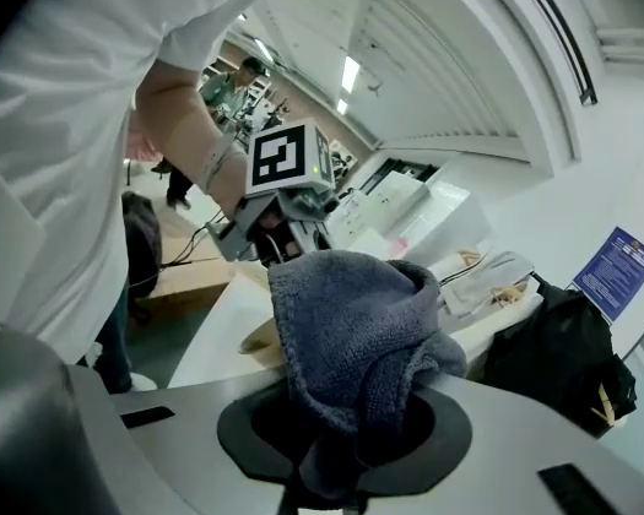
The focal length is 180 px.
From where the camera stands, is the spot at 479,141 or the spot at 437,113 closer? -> Should be the spot at 479,141.
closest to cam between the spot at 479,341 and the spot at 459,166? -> The spot at 479,341 is closest.
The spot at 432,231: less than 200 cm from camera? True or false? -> true
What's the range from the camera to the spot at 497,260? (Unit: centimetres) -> Its depth is about 64.7 cm.
